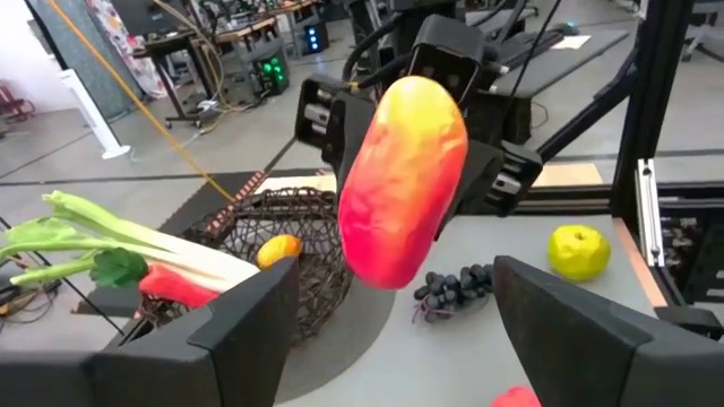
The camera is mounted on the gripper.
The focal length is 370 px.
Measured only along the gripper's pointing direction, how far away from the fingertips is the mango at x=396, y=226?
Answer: around 0.080 m
